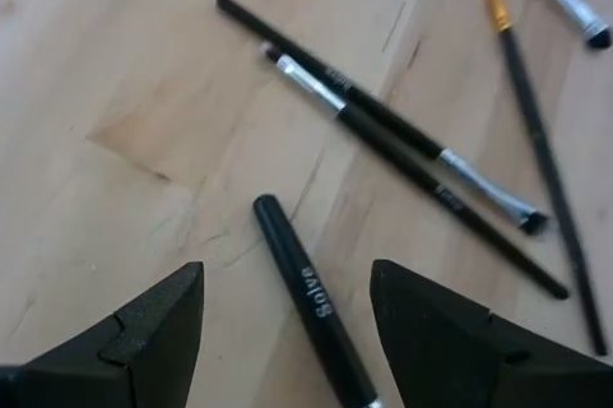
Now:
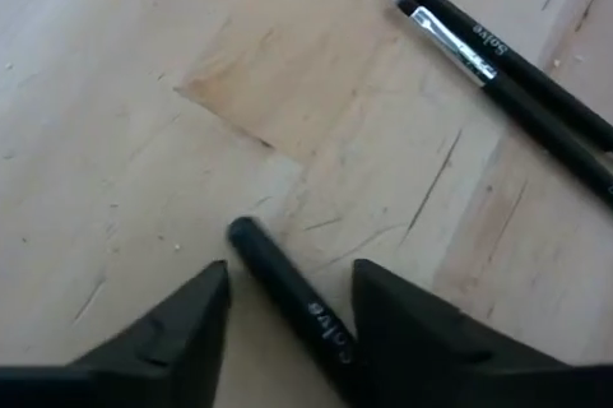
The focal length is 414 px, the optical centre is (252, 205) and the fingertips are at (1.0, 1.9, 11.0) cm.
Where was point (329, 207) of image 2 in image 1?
[217, 224]
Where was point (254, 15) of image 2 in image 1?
[149, 71]
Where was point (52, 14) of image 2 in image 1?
out of view
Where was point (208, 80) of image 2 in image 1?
[113, 128]
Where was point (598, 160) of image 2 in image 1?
[427, 166]
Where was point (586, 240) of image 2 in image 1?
[423, 230]
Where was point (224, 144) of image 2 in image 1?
[129, 180]
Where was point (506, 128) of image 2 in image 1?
[357, 147]
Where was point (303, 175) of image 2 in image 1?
[195, 199]
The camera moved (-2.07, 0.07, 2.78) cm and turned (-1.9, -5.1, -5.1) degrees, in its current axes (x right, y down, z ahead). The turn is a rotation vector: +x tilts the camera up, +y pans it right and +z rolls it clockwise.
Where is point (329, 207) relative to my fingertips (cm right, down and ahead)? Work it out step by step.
Match in image 1: (217, 224)
Lens distortion: small
With the camera's turn undone = (217, 224) rotated by (1.9, 5.1, 5.1) degrees = (253, 209)
Parallax in x = 253 - 329 = -76 px
Pixels from centre = 253 - 252 = 1 px
Depth = (focal length · move right - pixels from centre · move ahead) / parallax = (414 · (-2.07) - 1 · 2.78) / (-76) = (-856.98 - 2.78) / (-76) = -859.76 / (-76) = 11.3 cm
Right of the camera = (x - centre x) · depth / focal length = (329 - 252) · 11.3 / 414 = 2.1 cm
Down from the camera = (y - centre y) · depth / focal length = (207 - 205) · 11.3 / 414 = 0.1 cm
From the fingertips = (right, down, depth) - fingertips = (2.1, 0.1, 11.3) - (1.0, 1.9, 11.0) = (1.1, -1.8, 0.3) cm
Would closing now pinch that exact spot? maybe
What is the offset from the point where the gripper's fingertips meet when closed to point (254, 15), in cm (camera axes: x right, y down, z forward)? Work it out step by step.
Match in image 1: (149, 71)
Lens distortion: small
With the camera's turn undone = (149, 71) rotated by (1.9, 5.1, 5.1) degrees = (199, 51)
Parallax in x = 199 - 254 = -55 px
Pixels from centre = 199 - 252 = -53 px
Depth = (focal length · move right - pixels from centre · move ahead) / parallax = (414 · (-2.07) - (-53) · 2.78) / (-55) = (-856.98 - (-147.34)) / (-55) = -709.64 / (-55) = 12.9 cm
Right of the camera = (x - centre x) · depth / focal length = (254 - 252) · 12.9 / 414 = 0.1 cm
Down from the camera = (y - centre y) · depth / focal length = (15 - 205) · 12.9 / 414 = -5.9 cm
From the fingertips = (right, down, depth) - fingertips = (0.1, -5.9, 12.9) - (1.0, 1.9, 11.0) = (-0.9, -7.8, 1.9) cm
Would closing now pinch that exact spot? no
